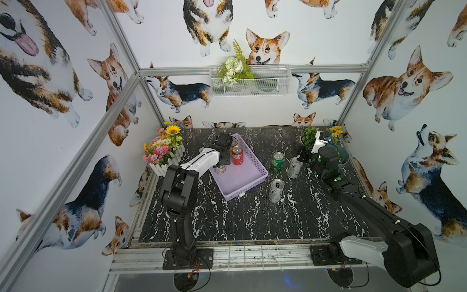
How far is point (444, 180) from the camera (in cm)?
62.4
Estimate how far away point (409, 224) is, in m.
0.439
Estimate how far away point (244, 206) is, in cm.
89.6
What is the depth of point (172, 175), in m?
0.529
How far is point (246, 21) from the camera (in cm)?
79.7
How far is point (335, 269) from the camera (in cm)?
75.0
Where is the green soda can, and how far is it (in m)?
(277, 162), 0.956 m
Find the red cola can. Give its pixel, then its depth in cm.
(237, 151), 97.5 cm
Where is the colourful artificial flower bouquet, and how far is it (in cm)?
(158, 151), 89.3 cm
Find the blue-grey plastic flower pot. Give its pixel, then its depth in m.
(344, 156), 0.983 m
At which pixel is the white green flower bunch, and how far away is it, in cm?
(235, 68), 79.2 cm
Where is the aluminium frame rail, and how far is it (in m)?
(133, 260), 0.761 m
